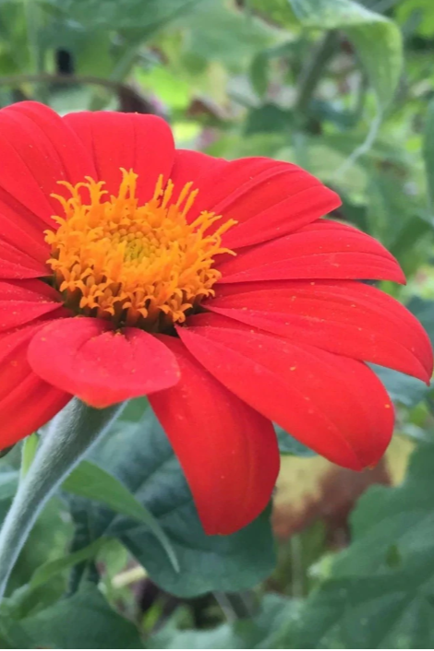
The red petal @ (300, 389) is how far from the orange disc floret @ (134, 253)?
About 36 millimeters
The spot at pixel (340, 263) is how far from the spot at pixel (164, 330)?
About 25 millimeters
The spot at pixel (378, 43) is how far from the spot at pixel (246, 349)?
About 90 millimeters
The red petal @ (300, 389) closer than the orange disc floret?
Yes
